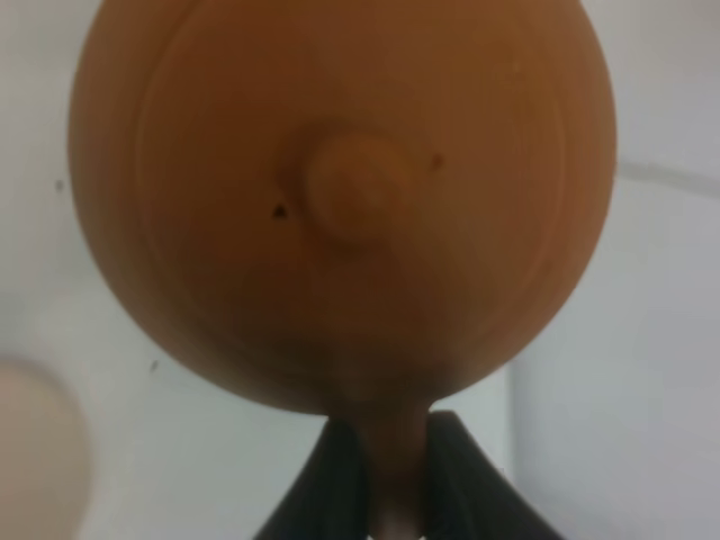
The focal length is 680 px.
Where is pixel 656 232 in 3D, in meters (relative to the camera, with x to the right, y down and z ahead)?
(0.204, -0.029, 0.467)

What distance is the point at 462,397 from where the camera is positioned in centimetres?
50.0

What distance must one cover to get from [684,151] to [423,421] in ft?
1.299

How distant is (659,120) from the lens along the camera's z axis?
1.432 ft

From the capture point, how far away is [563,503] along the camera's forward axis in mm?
626

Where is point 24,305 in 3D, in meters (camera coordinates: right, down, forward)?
(-0.097, 0.009, 0.199)

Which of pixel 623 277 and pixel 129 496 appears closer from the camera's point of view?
pixel 129 496

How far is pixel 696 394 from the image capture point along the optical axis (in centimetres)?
49.9

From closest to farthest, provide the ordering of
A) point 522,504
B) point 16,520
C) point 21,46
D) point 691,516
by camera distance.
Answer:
point 522,504 < point 21,46 < point 16,520 < point 691,516

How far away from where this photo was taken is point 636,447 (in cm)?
55.1

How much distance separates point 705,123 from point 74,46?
379mm

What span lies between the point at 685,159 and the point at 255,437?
324 millimetres

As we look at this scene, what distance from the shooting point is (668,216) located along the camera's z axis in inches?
18.05

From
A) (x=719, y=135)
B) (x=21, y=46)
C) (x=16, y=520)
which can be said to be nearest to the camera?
(x=21, y=46)

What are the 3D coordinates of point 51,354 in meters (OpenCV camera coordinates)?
(-0.095, 0.025, 0.212)

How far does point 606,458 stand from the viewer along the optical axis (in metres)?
0.574

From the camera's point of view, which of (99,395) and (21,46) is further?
(99,395)

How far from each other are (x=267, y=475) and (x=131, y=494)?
2.99 inches

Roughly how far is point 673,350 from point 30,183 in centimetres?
44.9

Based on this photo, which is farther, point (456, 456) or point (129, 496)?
point (129, 496)

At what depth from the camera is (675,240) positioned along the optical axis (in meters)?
0.462

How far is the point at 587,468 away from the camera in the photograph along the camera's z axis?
59.1 cm
